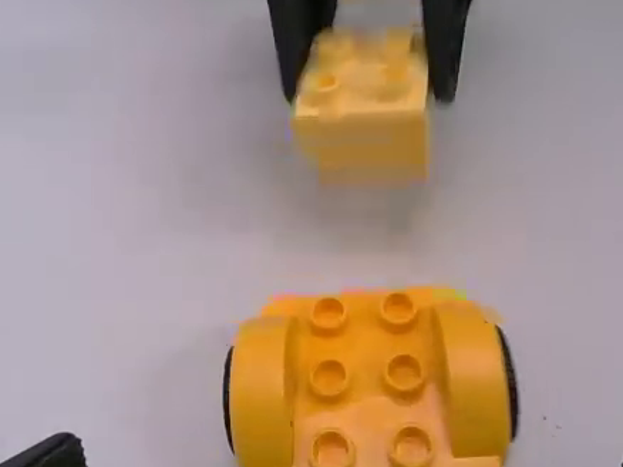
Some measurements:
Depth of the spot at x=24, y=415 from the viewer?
15.1 centimetres.

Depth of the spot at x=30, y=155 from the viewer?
22.2 centimetres.

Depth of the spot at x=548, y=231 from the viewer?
16.9 centimetres.

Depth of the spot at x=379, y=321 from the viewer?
13.2 centimetres.

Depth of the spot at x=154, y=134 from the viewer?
22.1 centimetres.

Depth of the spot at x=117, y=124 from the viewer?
22.8 centimetres.

